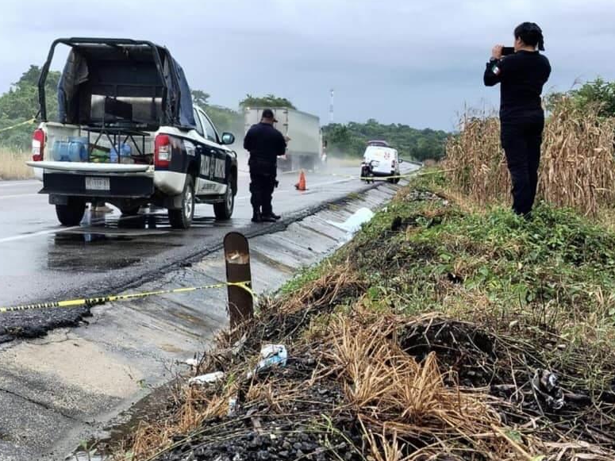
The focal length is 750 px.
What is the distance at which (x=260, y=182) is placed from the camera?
1240 centimetres

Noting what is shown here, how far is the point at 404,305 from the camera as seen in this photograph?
179 inches

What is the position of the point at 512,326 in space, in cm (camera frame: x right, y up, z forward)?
(102, -48, 376)

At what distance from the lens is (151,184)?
10102 millimetres

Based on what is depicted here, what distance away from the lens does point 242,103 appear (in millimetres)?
75249

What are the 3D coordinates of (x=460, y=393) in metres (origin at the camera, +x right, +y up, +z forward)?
(0.62, -0.66, 3.03)

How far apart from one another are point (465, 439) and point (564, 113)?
33.6ft

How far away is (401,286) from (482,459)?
102 inches

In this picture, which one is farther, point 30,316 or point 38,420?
point 30,316

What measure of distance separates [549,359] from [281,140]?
30.2 feet

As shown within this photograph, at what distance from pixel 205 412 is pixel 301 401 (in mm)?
544

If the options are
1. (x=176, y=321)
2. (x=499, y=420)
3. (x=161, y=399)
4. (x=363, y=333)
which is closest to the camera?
(x=499, y=420)

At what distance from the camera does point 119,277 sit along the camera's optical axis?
7.08 meters

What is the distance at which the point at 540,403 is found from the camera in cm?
312

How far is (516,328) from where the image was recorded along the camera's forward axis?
149 inches

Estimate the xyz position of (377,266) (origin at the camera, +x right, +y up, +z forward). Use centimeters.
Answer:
(60, -32, 650)

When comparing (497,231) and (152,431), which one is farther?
(497,231)

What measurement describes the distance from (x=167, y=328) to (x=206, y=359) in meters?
1.59

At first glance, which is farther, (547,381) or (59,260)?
(59,260)

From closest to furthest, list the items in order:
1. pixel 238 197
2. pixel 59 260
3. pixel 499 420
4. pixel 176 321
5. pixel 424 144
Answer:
pixel 499 420 < pixel 176 321 < pixel 59 260 < pixel 238 197 < pixel 424 144

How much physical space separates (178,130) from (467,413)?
826 cm

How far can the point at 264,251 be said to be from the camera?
33.3 feet

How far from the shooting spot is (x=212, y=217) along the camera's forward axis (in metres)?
13.8
